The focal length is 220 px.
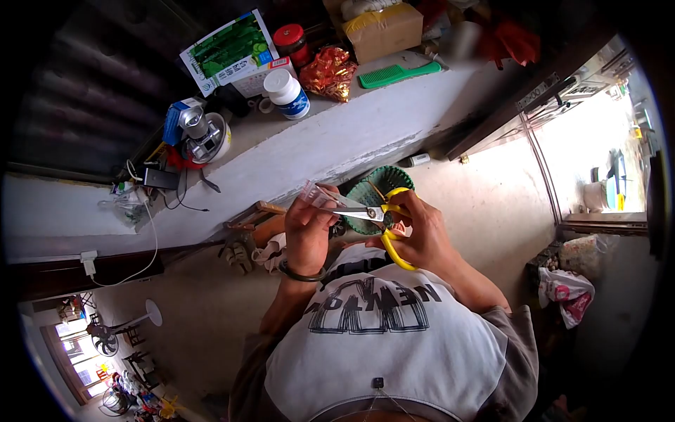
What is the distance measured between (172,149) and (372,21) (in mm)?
614

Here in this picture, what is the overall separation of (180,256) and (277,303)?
6.712 ft

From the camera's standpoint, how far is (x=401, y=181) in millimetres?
1336

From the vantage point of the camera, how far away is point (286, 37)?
33.2 cm

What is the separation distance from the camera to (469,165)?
137.9 centimetres

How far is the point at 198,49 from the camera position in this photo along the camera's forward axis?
0.965 ft

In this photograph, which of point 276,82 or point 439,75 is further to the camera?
point 439,75

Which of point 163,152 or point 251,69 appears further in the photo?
point 163,152

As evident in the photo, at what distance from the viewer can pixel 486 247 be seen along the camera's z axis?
4.380 ft

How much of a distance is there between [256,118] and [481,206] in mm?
1594

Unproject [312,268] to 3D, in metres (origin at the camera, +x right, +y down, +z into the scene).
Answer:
(-0.031, 0.089, 0.302)

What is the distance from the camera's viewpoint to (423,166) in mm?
1398

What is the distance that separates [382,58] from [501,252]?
1.70 metres

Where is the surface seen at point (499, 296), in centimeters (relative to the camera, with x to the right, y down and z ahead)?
(30.4, 16.6, 28.6)

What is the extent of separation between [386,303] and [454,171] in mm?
1465

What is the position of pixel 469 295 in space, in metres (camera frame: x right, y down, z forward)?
(0.226, 0.149, 0.289)

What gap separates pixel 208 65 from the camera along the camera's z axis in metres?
0.33

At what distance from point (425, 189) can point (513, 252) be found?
3.378 feet

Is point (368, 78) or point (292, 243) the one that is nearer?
point (292, 243)

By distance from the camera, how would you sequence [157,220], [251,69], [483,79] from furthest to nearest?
1. [157,220]
2. [483,79]
3. [251,69]

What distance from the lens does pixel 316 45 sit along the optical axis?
1.449 ft

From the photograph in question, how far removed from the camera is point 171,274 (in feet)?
5.72

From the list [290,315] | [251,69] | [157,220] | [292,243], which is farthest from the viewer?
[157,220]
